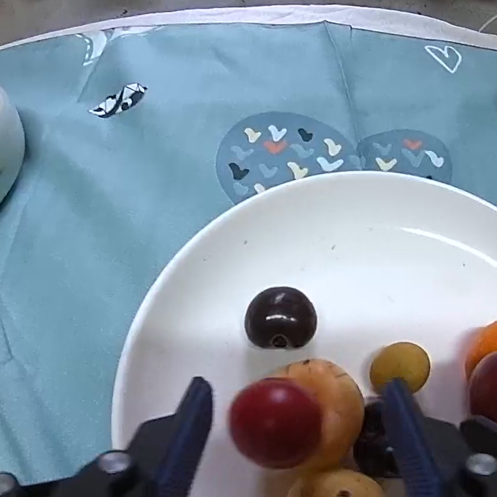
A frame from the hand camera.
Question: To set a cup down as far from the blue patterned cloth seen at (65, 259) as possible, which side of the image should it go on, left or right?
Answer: right

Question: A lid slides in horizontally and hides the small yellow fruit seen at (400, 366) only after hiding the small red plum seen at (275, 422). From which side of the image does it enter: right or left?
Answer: left

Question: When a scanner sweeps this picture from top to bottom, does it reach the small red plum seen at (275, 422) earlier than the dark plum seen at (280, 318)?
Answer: no

